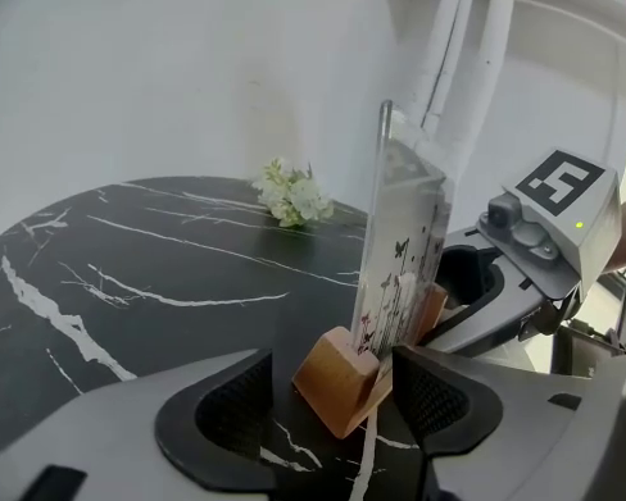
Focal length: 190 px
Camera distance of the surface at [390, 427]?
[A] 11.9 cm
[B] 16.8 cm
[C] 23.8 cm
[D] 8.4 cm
D
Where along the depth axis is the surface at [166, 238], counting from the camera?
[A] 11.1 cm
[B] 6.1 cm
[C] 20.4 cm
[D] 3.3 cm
C
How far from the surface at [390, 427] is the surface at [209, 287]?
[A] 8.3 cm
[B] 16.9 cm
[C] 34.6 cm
B
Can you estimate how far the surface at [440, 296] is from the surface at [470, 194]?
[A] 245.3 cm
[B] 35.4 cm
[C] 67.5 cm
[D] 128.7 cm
C
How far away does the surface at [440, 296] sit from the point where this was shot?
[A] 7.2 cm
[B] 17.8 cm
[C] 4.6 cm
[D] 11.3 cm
D
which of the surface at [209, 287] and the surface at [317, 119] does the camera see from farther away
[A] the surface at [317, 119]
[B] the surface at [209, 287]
A
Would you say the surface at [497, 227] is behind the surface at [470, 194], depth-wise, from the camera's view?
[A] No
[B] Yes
A
